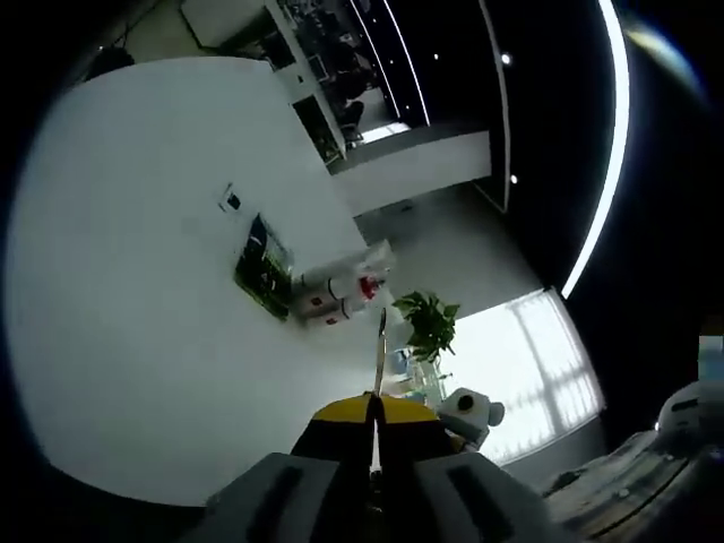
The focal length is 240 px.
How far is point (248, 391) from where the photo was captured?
0.221m

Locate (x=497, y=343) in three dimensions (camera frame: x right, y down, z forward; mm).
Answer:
(1362, 627, 2326)

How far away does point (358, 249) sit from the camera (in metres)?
1.144

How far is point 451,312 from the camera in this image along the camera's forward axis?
1.236 m

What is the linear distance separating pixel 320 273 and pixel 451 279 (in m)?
2.720

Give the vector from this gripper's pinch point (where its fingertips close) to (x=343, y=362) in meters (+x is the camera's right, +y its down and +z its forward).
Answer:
(-0.064, 0.120, 0.390)

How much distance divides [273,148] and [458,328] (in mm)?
2534

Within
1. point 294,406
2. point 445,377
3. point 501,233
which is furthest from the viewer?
point 501,233

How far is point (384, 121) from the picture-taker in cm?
509.6

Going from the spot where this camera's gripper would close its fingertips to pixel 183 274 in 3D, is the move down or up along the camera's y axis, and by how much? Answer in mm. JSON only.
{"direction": "up", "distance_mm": 62}

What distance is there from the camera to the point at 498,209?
127.71 inches

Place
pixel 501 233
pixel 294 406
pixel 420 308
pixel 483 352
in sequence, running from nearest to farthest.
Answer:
pixel 294 406, pixel 420 308, pixel 483 352, pixel 501 233

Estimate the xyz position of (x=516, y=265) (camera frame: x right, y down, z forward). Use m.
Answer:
(1.865, -0.273, 2.710)

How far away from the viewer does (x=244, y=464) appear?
0.537ft

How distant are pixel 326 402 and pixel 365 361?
1.003 ft

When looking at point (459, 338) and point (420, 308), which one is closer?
point (420, 308)

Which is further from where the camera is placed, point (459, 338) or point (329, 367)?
point (459, 338)

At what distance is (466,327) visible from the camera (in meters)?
2.531

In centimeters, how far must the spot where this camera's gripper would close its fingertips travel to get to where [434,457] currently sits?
7.0

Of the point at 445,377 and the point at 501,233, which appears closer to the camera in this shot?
the point at 445,377

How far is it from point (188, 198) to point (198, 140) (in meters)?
0.111

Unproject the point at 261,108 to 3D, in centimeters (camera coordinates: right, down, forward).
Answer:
(-30.0, -48.0, 45.8)

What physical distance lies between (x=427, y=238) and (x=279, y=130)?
293.7 centimetres

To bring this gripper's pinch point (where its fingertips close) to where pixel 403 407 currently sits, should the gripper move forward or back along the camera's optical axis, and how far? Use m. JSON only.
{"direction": "back", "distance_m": 0.032}

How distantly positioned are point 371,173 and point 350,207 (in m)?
0.539

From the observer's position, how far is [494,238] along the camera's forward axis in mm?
3002

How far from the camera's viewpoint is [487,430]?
0.241 m
